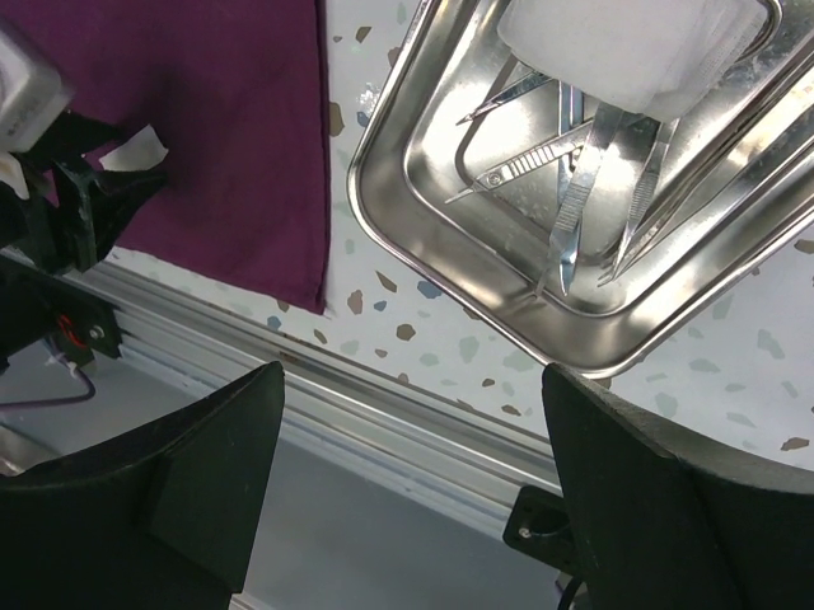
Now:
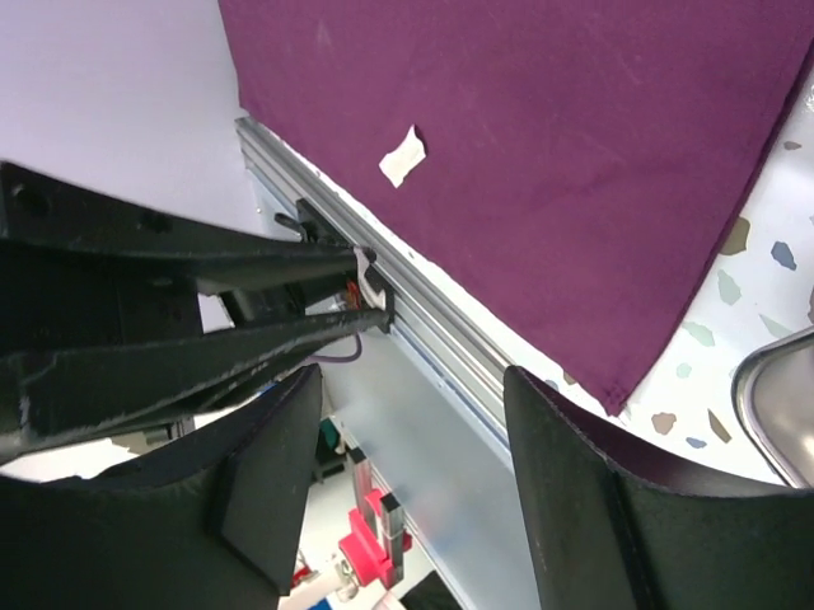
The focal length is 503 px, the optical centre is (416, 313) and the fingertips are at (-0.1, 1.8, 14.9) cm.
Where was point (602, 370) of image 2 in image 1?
[297, 278]
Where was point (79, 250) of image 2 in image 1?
out of view
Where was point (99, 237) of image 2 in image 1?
out of view
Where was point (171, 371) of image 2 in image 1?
out of view
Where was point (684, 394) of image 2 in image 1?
[358, 267]
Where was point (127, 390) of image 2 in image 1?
out of view
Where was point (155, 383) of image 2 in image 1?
out of view
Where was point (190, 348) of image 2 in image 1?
out of view
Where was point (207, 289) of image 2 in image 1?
out of view
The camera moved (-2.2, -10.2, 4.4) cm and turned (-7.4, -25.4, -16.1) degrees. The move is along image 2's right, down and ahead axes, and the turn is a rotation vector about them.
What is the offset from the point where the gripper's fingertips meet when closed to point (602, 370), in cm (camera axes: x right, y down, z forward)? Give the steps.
In image 1: (297, 278)
Lens distortion: small
With the camera's turn undone = (297, 278) rotated by (7.4, 25.4, 16.1) degrees = (545, 211)
Parallax in y = 211 − 370 = -159 px
Pixels from centre = 211 − 313 = -102 px
Depth = (focal length × move down − pixels from centre × move ahead) ÷ parallax = (503 × (-10.2) − (-102) × 4.4) ÷ (-159) = (-5130.6 − (-448.8)) ÷ (-159) = -4681.8 ÷ (-159) = 29.4 cm
Right of the camera = (x − centre x) × depth ÷ focal length = (602 − 416) × 29.4 ÷ 503 = 10.9 cm
Down from the camera = (y − centre y) × depth ÷ focal length = (370 − 313) × 29.4 ÷ 503 = 3.3 cm
From the fingertips = (right, down, depth) − fingertips = (10.9, 3.3, 29.4) − (-0.1, 1.8, 14.9) = (11.0, 1.5, 14.5) cm
Is that point where the fingertips would close? no
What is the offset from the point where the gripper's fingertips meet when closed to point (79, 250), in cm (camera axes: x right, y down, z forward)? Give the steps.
In image 1: out of view, so can't triangulate
Depth by eye ≈ 13.2 cm
Right of the camera ≈ -9.0 cm
Down from the camera ≈ -1.7 cm
From the fingertips = (right, down, depth) − fingertips = (-9.0, -1.7, 13.2) − (-0.1, 1.8, 14.9) = (-8.9, -3.5, -1.7) cm
Is that point where the fingertips would close? no
